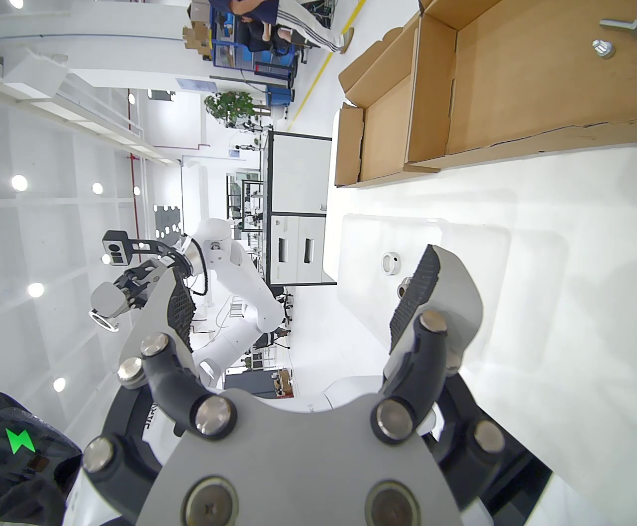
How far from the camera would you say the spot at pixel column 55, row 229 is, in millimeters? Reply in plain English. The spot at pixel column 55, row 229 is at a depth of 3630 mm.
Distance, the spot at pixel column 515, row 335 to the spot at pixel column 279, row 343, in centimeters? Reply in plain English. Taking depth into account, the spot at pixel column 515, row 335 and the spot at pixel column 279, row 343 are 520.0 cm apart.
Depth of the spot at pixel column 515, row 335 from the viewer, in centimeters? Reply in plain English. The distance between the lens and the spot at pixel column 515, row 335 is 26.3 cm.
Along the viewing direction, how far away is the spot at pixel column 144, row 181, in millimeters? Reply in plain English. The depth of the spot at pixel column 144, row 181 is 5637 mm.
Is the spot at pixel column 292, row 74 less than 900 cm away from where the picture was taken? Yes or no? Yes.
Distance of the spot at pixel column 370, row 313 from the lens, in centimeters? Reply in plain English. Seen from the camera, the spot at pixel column 370, row 313 lies at a depth of 61.4 cm.
